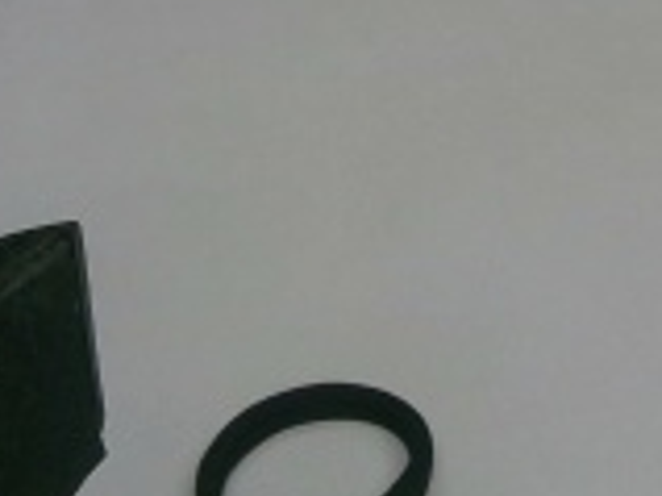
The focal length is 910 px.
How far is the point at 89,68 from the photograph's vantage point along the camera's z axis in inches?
13.93

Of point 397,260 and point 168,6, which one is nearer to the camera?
point 397,260

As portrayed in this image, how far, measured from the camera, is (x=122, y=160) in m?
0.30

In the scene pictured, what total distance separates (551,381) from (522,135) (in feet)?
0.37

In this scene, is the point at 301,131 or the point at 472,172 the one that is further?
the point at 301,131

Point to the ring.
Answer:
(314, 477)

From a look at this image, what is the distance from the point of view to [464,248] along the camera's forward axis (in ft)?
0.86

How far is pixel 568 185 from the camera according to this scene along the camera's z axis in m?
0.28

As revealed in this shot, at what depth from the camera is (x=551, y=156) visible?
0.967 feet

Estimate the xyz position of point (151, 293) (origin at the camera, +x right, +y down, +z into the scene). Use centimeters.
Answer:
(-4.7, 1.2, 25.4)

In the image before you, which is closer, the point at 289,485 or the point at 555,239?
the point at 289,485

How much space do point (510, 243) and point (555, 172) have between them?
0.04 m

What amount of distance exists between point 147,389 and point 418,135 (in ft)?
0.43

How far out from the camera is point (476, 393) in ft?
0.72

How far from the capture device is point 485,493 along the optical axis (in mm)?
196

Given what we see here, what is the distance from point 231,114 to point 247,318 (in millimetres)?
105

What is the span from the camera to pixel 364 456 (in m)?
0.21

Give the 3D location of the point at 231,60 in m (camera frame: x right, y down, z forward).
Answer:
(-0.037, -0.072, 0.355)
